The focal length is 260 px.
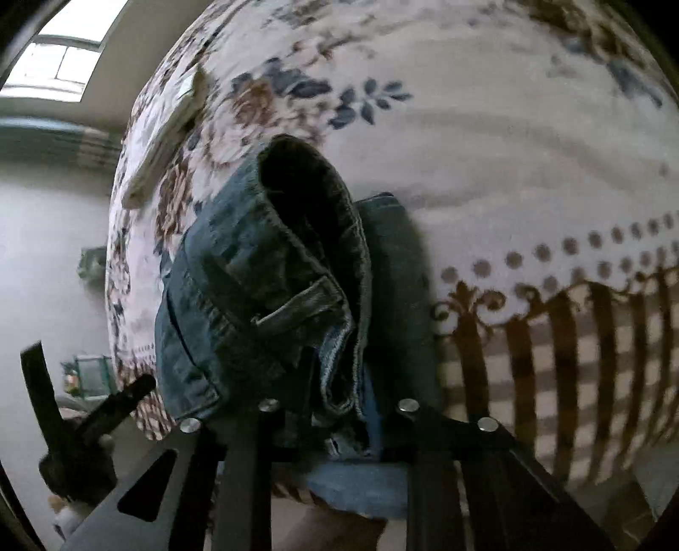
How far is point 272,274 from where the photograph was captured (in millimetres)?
99

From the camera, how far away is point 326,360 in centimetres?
10.2

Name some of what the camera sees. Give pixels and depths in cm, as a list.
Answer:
- pants [270,288]: 10.2 cm

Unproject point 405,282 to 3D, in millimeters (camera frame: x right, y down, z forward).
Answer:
(30, -2, 116)

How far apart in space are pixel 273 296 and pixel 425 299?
6.8 centimetres

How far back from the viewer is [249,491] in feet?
0.142

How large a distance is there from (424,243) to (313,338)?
0.067 m

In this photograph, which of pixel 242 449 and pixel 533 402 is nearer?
pixel 242 449

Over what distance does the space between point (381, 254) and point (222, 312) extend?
0.255 feet

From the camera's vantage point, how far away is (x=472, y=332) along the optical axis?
0.348ft

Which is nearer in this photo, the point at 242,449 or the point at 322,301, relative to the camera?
the point at 242,449

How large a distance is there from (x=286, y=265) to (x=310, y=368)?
40mm

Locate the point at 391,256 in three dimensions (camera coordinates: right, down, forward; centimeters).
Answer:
(2.5, -1.3, 11.8)

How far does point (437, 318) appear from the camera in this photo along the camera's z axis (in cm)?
11.5

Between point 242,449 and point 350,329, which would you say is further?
point 350,329

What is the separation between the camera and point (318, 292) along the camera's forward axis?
0.324 ft

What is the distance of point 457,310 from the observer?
110mm

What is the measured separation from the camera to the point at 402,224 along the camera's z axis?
0.394 feet
